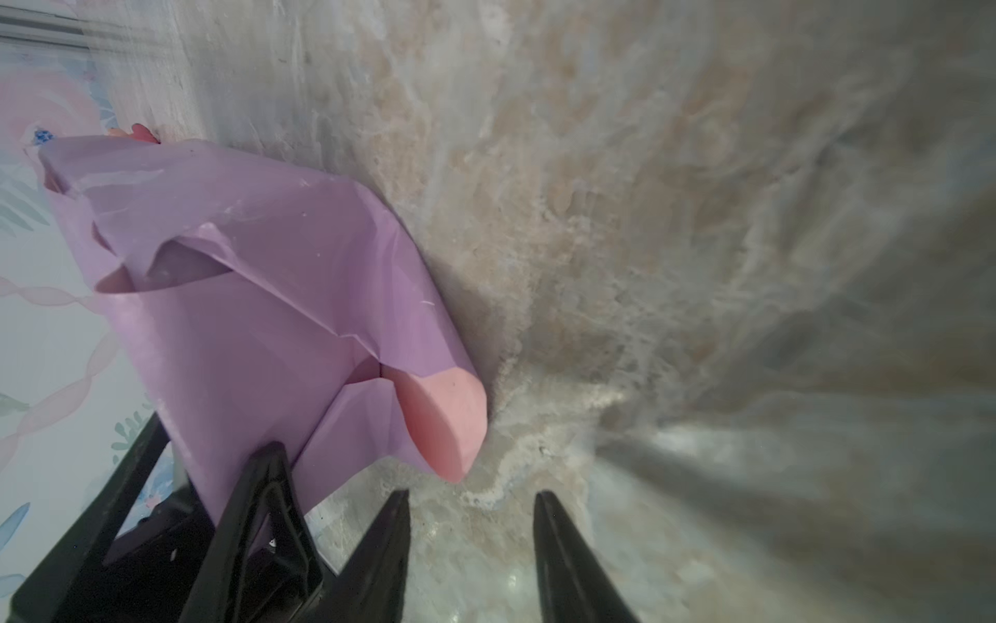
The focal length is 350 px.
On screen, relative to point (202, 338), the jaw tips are lower.
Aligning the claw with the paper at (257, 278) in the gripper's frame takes 0.06 m to the left and 0.05 m up.
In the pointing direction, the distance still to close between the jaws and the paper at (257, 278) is 0.04 m.
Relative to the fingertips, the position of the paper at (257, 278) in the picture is higher.
